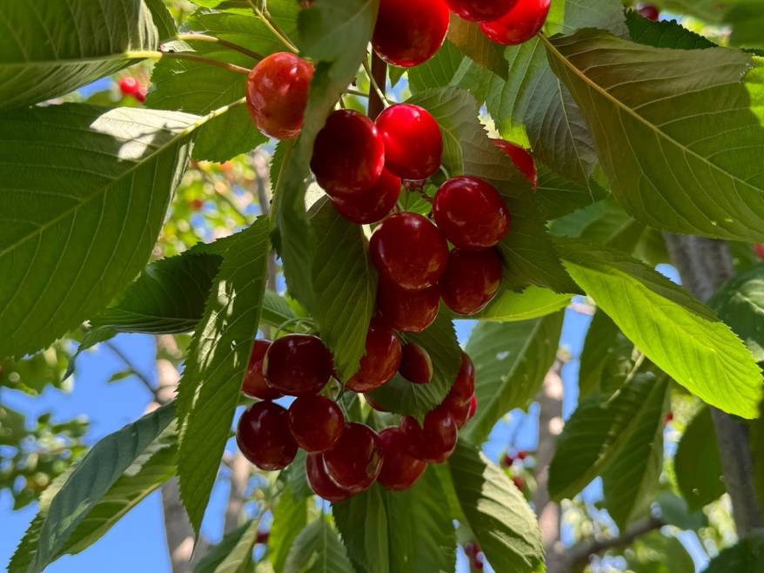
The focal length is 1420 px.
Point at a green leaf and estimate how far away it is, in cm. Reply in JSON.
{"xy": [219, 364], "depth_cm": 42.4}
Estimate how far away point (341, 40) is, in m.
0.325
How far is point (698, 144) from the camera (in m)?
0.419
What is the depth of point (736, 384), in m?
0.460
